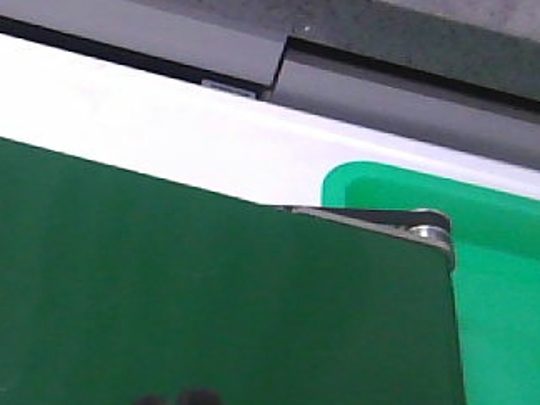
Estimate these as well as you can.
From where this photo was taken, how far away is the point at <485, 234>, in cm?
The camera is 50.0 centimeters from the point at <485, 234>.
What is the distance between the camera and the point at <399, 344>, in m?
About 0.342 meters.
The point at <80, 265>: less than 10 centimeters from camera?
nope
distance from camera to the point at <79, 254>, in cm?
It's about 33.0 centimeters away.
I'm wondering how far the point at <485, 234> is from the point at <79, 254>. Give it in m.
roughly 0.265 meters
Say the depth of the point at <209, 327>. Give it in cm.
Around 32.1 centimeters.
